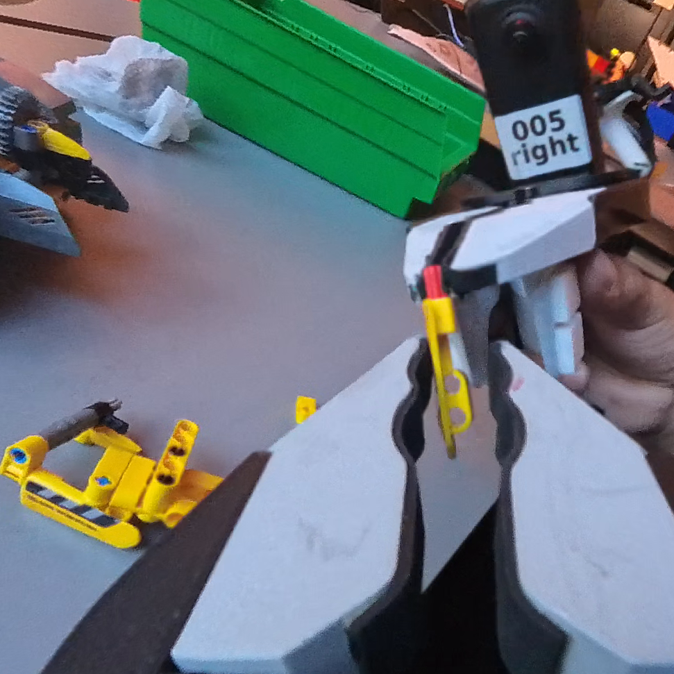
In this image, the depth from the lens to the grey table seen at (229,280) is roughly thirty-six centimetres.
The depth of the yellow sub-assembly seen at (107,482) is nineteen centimetres.
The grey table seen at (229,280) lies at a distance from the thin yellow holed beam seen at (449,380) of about twenty-four centimetres.
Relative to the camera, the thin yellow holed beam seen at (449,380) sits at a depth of fourteen centimetres.
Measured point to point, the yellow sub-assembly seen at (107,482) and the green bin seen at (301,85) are forty-two centimetres apart.
